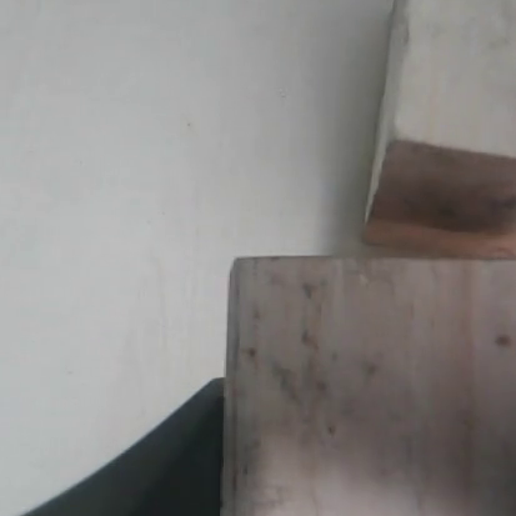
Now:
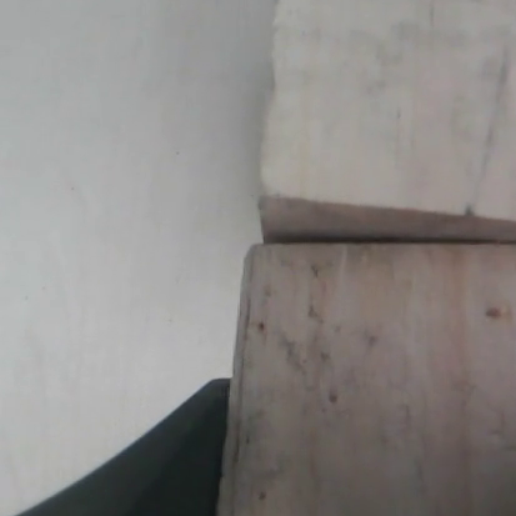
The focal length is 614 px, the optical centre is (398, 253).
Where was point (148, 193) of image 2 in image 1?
[254, 132]
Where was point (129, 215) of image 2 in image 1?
[237, 152]
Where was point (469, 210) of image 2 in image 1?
out of view
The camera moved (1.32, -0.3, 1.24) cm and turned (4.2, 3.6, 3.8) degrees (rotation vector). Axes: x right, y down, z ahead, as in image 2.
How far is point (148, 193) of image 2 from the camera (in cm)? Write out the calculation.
In image 1: (254, 132)
Lens distortion: small
Corrected for the turn = (254, 132) rotated by (-4.2, -3.6, -3.8) degrees = (208, 188)
Parallax in x = 208 - 148 = 60 px
Pixels from centre = 208 - 398 = -190 px
Depth = (focal length * move right - pixels from centre * move ahead) / parallax = (614 * 1.32 - (-190) * 1.24) / 60 = (810.48 - (-235.6)) / 60 = 1046.08 / 60 = 17.4 cm
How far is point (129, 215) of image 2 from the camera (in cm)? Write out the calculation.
In image 1: (237, 152)
Lens distortion: small
Corrected for the turn = (237, 152) rotated by (-4.2, -3.6, -3.8) degrees = (192, 209)
Parallax in x = 192 - 129 = 63 px
Pixels from centre = 192 - 398 = -206 px
Depth = (focal length * move right - pixels from centre * move ahead) / parallax = (614 * 1.32 - (-206) * 1.24) / 63 = (810.48 - (-255.44)) / 63 = 1065.92 / 63 = 16.9 cm
